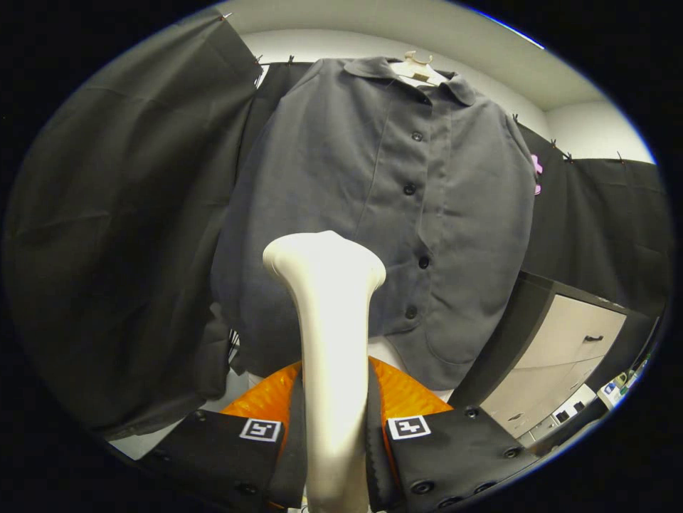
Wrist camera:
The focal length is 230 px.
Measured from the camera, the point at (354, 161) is 0.28 metres away.
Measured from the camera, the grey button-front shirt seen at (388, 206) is 0.29 metres away.
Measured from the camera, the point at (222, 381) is 0.89 metres away.
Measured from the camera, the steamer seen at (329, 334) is 0.11 metres away.
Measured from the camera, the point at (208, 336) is 0.86 metres away.
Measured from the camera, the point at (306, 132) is 0.26 metres away.
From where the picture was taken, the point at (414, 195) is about 0.29 metres away.
